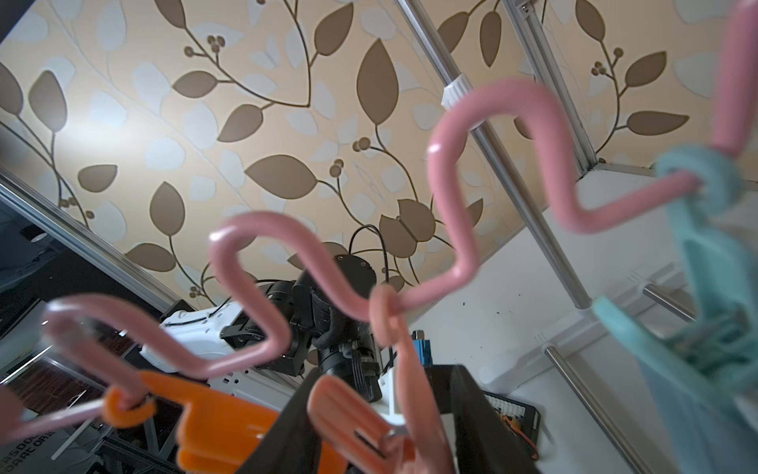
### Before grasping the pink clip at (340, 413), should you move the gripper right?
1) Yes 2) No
2

